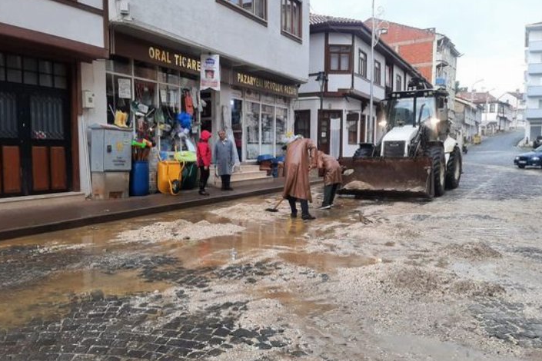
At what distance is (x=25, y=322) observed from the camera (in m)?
3.84

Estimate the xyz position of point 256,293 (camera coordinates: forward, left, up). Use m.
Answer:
(4.56, 0.15, -1.12)

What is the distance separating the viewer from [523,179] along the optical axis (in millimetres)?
18462

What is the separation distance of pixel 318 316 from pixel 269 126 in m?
15.7

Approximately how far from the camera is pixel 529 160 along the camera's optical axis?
84.3 ft

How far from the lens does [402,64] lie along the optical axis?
34.5 meters

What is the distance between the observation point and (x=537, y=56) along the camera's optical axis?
59615 millimetres

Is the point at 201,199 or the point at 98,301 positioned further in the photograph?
the point at 201,199

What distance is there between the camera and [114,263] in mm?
5742

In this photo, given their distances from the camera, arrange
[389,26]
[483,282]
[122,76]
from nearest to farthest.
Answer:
[483,282] < [122,76] < [389,26]

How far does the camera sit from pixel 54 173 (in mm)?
10299

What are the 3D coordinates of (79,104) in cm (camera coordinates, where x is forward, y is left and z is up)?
(1061, 445, 176)

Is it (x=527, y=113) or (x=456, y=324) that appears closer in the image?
(x=456, y=324)

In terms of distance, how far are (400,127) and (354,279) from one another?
9.48 metres

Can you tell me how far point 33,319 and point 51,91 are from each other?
7.70m

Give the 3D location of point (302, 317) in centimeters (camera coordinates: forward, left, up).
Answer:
(396, -27, -118)

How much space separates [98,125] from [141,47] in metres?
2.67

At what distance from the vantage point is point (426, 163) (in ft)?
37.2

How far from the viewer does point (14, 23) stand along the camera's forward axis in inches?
340

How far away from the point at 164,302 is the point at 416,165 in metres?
8.70

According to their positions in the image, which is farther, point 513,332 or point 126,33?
point 126,33

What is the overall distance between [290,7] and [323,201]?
1113 centimetres

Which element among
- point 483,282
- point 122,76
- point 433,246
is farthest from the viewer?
point 122,76
